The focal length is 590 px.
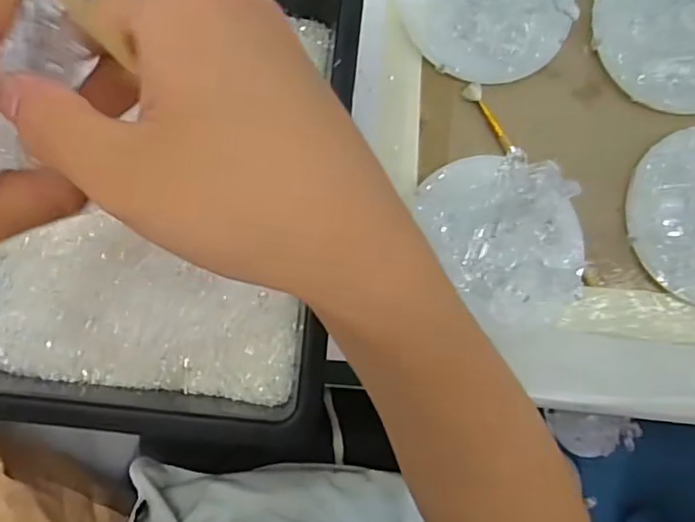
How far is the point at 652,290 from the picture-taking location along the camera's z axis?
0.431 meters

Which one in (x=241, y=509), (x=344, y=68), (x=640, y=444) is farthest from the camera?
(x=640, y=444)

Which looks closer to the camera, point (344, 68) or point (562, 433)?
point (344, 68)

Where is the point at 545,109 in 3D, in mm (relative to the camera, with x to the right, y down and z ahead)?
(145, -112, 432)

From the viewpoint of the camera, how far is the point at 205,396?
35.4 cm

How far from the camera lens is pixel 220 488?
0.496m

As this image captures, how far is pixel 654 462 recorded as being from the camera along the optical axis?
1.086 m

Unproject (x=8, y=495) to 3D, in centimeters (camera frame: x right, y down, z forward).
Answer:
(-45.0, 31.0, 77.1)

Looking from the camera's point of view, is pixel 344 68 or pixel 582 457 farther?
pixel 582 457

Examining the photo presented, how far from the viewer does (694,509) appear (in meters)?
1.058

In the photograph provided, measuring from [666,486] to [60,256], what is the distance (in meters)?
1.110

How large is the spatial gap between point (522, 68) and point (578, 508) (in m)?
0.293

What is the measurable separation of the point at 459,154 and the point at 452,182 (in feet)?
0.097

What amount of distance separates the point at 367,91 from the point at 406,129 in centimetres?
4.0

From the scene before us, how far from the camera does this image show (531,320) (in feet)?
1.342

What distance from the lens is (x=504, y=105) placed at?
43.0 centimetres

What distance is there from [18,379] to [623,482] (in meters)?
1.110

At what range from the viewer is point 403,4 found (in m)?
0.426

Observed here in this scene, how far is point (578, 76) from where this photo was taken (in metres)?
0.436

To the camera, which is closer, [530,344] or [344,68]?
[344,68]

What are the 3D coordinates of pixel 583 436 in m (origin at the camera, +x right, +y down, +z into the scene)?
(0.450, 0.334, 1.150)

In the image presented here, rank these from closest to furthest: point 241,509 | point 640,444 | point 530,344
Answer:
1. point 530,344
2. point 241,509
3. point 640,444

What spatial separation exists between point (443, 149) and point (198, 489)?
1.143 feet
